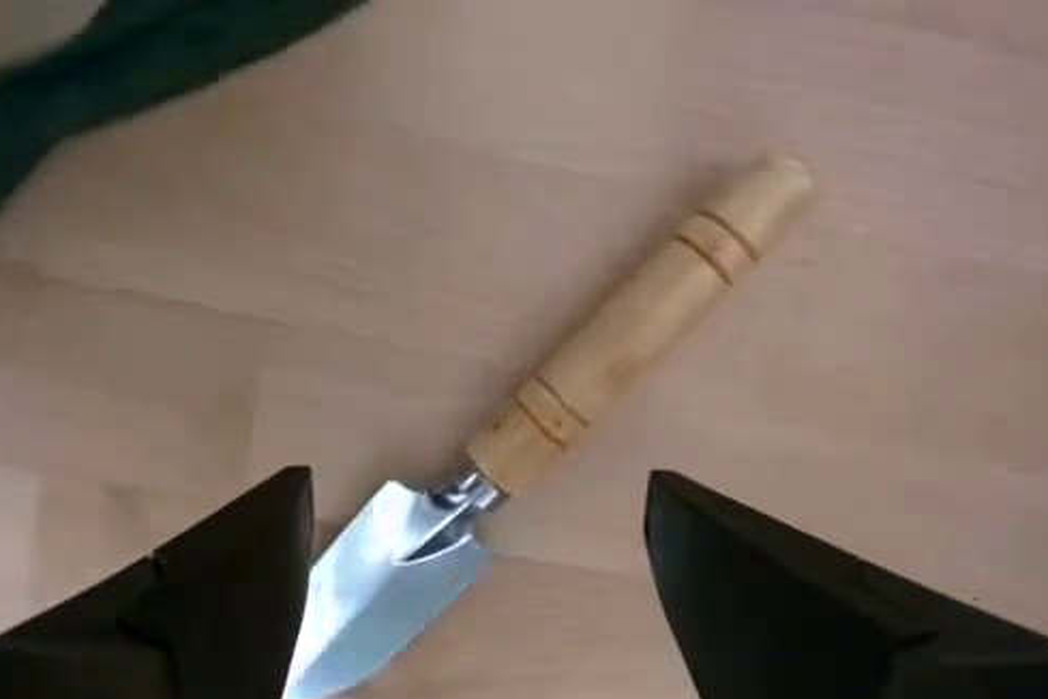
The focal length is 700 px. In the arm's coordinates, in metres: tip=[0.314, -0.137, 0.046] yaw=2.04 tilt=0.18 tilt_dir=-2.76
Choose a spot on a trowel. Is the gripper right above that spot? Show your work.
Trowel: pixel (543, 438)
Where the gripper would land: (461, 415)
Offset right in the image ≈ 0.018 m
Offset up in the image ≈ -0.004 m
Image right, in the arm's axes = (cos(yaw), sin(yaw)) = (cos(2.04), sin(2.04)) = (-0.452, 0.892)
Image up, in the arm's axes = (-sin(yaw), cos(yaw)) = (-0.892, -0.452)
Move = offset right · image right + offset up · image up = 0.018 · (-0.452, 0.892) + (-0.004) · (-0.892, -0.452) = (-0.005, 0.018) m
Target = tip + move = (0.314, -0.137) + (-0.005, 0.018) = (0.309, -0.119) m
Length of the move = √((-0.005)² + 0.018²) = 0.019 m
Lined up (within 0.02 m)? 0.019 < 0.02, so yes
